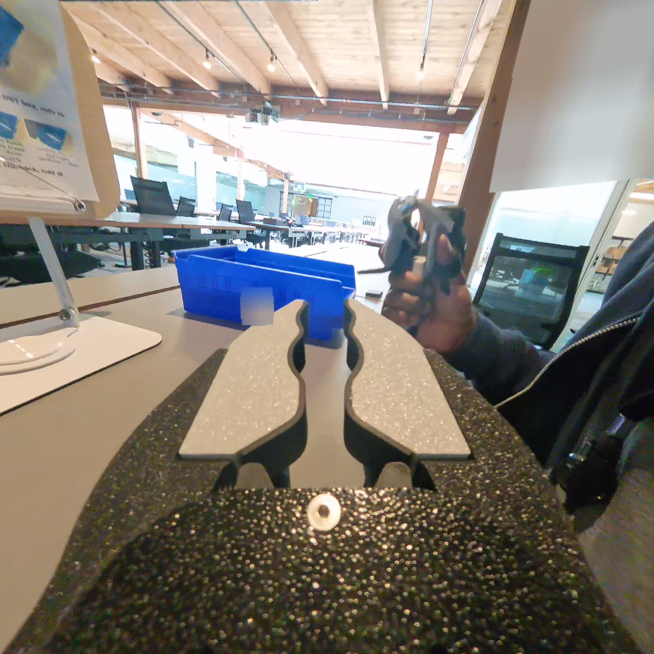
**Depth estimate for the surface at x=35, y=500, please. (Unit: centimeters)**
Estimated at 16.7 centimeters.

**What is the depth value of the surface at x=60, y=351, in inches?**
11.9 inches or so.

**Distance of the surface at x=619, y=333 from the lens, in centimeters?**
It's 21.9 centimeters away.

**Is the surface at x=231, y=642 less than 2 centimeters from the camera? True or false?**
false

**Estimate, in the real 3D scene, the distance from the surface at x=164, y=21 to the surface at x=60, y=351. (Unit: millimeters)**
Close to 6336 millimeters.

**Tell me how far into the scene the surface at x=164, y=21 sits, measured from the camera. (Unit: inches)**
Estimated at 161.7 inches.

